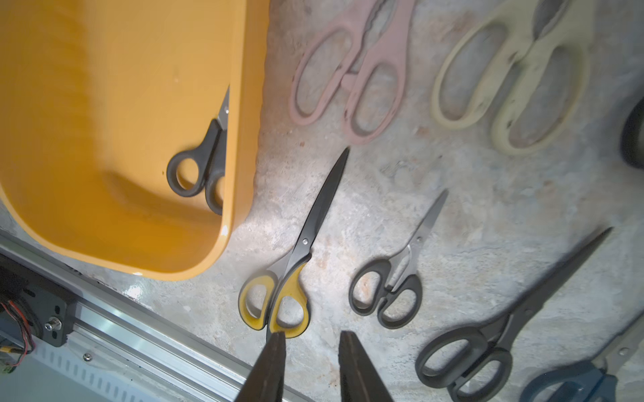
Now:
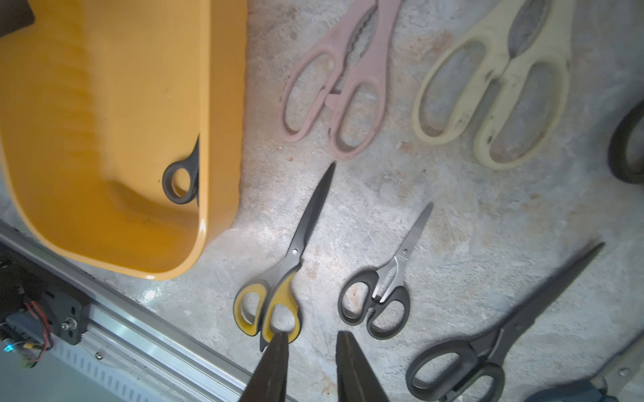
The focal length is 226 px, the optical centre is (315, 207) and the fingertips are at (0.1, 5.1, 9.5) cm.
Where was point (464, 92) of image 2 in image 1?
[486, 75]
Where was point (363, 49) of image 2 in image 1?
[383, 27]
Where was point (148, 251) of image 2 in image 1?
[152, 248]
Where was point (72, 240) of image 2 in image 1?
[65, 235]
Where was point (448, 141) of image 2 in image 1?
[468, 125]
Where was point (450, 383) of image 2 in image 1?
[459, 369]
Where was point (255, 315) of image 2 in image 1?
[261, 308]
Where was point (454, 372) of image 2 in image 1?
[463, 358]
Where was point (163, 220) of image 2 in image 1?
[166, 215]
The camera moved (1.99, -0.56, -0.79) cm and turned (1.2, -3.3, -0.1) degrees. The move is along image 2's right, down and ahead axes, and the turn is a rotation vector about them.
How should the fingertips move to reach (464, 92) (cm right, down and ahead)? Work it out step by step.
Match in image 1: (486, 75)
Lens distortion: small
Without the rotation = (486, 75) rotated by (-1.2, 3.3, 0.1) degrees = (505, 76)
Disparity in x = 505 - 464 = 41 px
Pixels from centre = 505 - 315 = 190 px
Depth = (focal length · move right - pixels from centre · move ahead) / disparity = (226 · 1.99 - 190 · (-0.79)) / 41 = (449.74 - (-150.1)) / 41 = 599.84 / 41 = 14.6 cm
Right of the camera ≈ 9.7 cm
Down from the camera ≈ -6.9 cm
Offset = (right, down, depth) - fingertips = (9.7, -6.9, 14.6) - (0.1, 5.1, 9.5) = (9.6, -12.0, 5.1) cm
Would the fingertips close on that exact spot? no
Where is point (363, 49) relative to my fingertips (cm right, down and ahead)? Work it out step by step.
Match in image 1: (383, 27)
Lens distortion: small
Without the rotation = (383, 27) rotated by (-1.2, 3.3, 0.1) degrees = (397, 31)
Disparity in x = 397 - 363 = 34 px
Pixels from centre = 397 - 315 = 82 px
Depth = (focal length · move right - pixels from centre · move ahead) / disparity = (226 · 1.99 - 82 · (-0.79)) / 34 = (449.74 - (-64.78)) / 34 = 514.52 / 34 = 15.1 cm
Right of the camera ≈ 3.2 cm
Down from the camera ≈ -9.9 cm
Offset = (right, down, depth) - fingertips = (3.2, -9.9, 15.1) - (0.1, 5.1, 9.5) = (3.1, -15.0, 5.6) cm
Would the fingertips close on that exact spot? no
